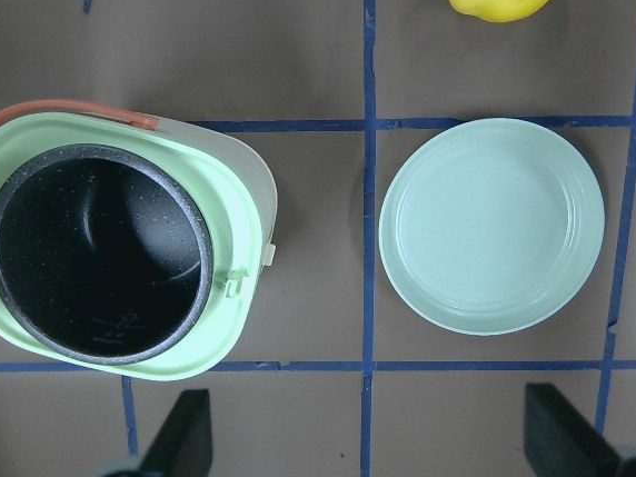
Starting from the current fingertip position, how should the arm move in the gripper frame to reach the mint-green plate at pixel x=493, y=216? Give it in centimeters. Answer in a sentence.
The move that takes the tool tip to the mint-green plate, in its own frame, is 14.2 cm right, 2.3 cm up and 32.0 cm forward.
